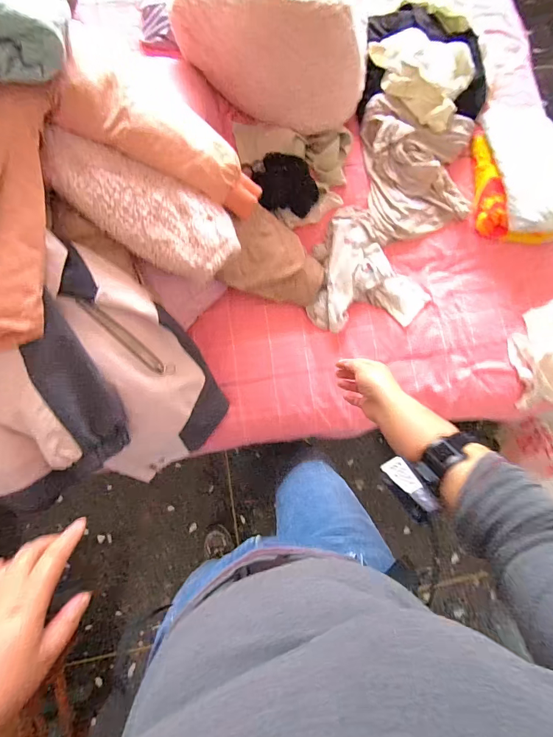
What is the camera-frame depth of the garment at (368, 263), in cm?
72.1
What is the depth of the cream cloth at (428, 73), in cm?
73.6
